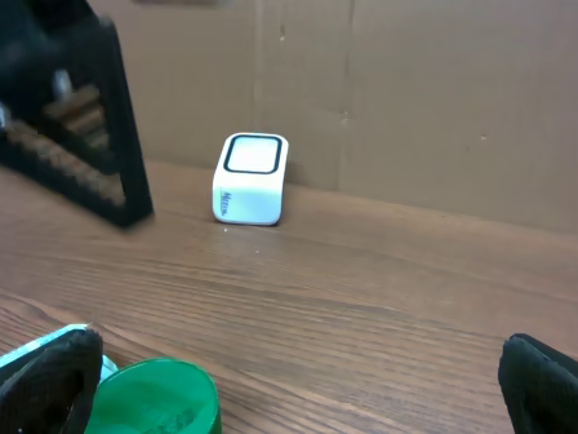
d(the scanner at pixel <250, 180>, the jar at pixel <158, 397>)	0.345 m
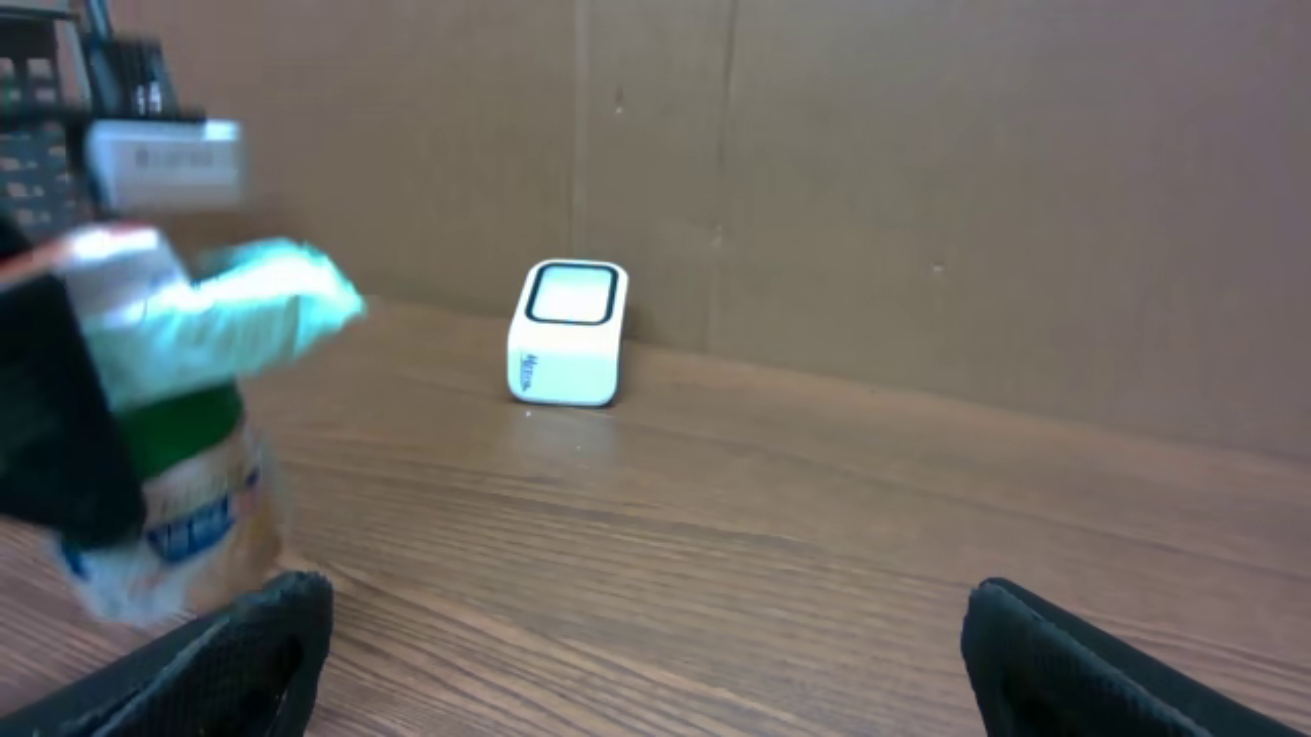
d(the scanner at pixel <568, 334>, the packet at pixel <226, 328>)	0.334 m
